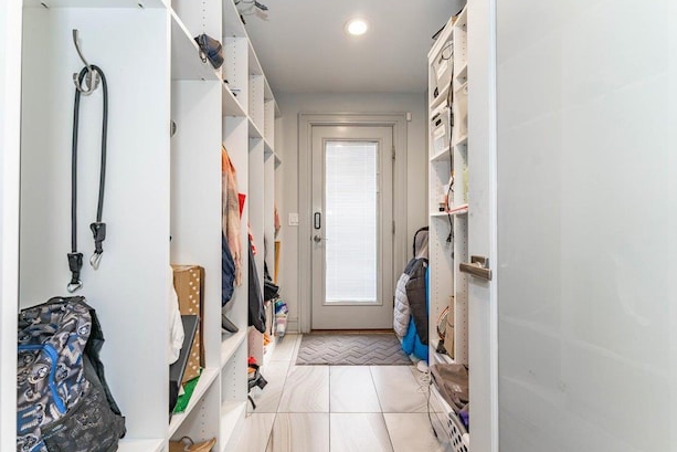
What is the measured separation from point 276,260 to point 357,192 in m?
1.06

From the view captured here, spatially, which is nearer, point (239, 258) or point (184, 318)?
point (184, 318)

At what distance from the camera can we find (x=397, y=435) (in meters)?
1.67

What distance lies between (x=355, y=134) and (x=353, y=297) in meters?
1.68

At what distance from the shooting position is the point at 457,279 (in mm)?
1899

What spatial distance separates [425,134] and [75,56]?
9.94 feet

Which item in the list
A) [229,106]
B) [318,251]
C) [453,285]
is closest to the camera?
[229,106]

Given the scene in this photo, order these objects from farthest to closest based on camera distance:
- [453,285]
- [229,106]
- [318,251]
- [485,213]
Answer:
1. [318,251]
2. [453,285]
3. [229,106]
4. [485,213]

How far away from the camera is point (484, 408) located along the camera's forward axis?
1.00m

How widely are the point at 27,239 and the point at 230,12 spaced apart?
1277 mm

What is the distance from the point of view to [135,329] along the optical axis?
0.84 m

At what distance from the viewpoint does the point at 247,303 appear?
5.82ft

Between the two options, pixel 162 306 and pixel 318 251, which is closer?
pixel 162 306

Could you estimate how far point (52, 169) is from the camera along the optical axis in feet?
2.67

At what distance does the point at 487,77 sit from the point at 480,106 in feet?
0.27

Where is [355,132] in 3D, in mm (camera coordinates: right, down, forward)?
(168, -967, 3375)

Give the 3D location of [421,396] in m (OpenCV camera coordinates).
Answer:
(0.51, 1.06, 2.07)

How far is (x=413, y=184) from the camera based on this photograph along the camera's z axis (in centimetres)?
338

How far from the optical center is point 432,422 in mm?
1766

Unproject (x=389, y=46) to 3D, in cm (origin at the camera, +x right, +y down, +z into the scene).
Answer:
(39, -137, 251)

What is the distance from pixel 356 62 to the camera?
8.97 ft

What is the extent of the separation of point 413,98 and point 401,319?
2.18m

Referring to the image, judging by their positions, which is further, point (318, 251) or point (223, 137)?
point (318, 251)
